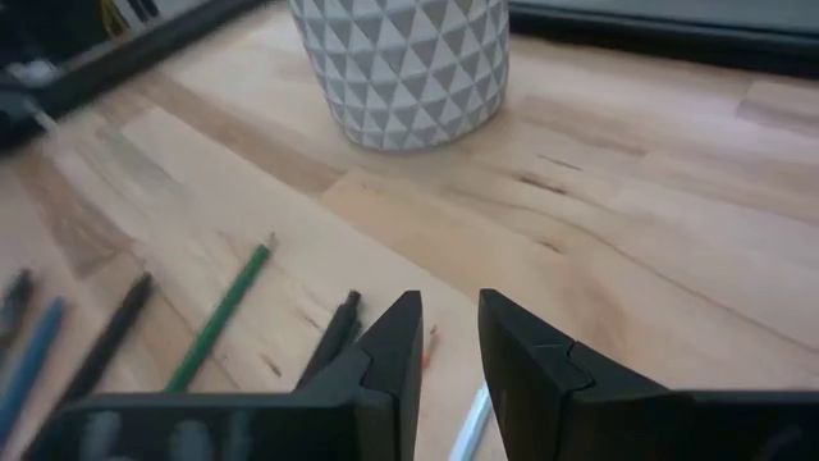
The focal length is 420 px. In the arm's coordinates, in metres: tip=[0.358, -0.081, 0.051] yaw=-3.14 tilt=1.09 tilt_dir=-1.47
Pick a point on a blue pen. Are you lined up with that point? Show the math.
Blue pen: at (23, 377)
Where the gripper would land if lowered straight down: (473, 399)
Error right in the image ≈ -0.229 m
Error up in the image ≈ 0.025 m
Image right, in the arm's axes = (cos(yaw), sin(yaw)) = (cos(-3.14), sin(-3.14)) = (-1.000, -0.002)
Image up, in the arm's axes = (-sin(yaw), cos(yaw)) = (0.002, -1.000)
Move = error right * image right + error up * image up = -0.229 * (-1.000, -0.002) + 0.025 * (0.002, -1.000) = (0.229, -0.025) m
New position = tip + move = (0.358, -0.081) + (0.229, -0.025) = (0.587, -0.106) m
Length of the move = sqrt(0.229^2 + (-0.025)^2) = 0.230 m
Lined up (within 0.02 m)? 0.230 >= 0.02, so no
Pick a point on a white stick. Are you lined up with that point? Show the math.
White stick: at (470, 434)
Where the gripper would land if lowered straight down: (473, 399)
Error right in the image ≈ -0.002 m
Error up in the image ≈ -0.013 m
Image right, in the arm's axes = (cos(yaw), sin(yaw)) = (cos(-3.14), sin(-3.14)) = (-1.000, -0.002)
Image up, in the arm's axes = (-sin(yaw), cos(yaw)) = (0.002, -1.000)
Move = error right * image right + error up * image up = -0.002 * (-1.000, -0.002) + (-0.013) * (0.002, -1.000) = (0.002, 0.013) m
New position = tip + move = (0.358, -0.081) + (0.002, 0.013) = (0.360, -0.068) m
Length of the move = sqrt(0.002^2 + 0.013^2) = 0.013 m
Lined up (within 0.02 m)? 0.013 < 0.02, so yes
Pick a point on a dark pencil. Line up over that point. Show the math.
Dark pencil: at (339, 333)
Where the gripper would land if lowered straight down: (473, 399)
Error right in the image ≈ -0.057 m
Error up in the image ≈ 0.032 m
Image right, in the arm's axes = (cos(yaw), sin(yaw)) = (cos(-3.14), sin(-3.14)) = (-1.000, -0.002)
Image up, in the arm's axes = (-sin(yaw), cos(yaw)) = (0.002, -1.000)
Move = error right * image right + error up * image up = -0.057 * (-1.000, -0.002) + 0.032 * (0.002, -1.000) = (0.057, -0.032) m
New position = tip + move = (0.358, -0.081) + (0.057, -0.032) = (0.415, -0.113) m
Length of the move = sqrt(0.057^2 + (-0.032)^2) = 0.065 m
Already lined up (within 0.02 m)? 0.065 >= 0.02, so no
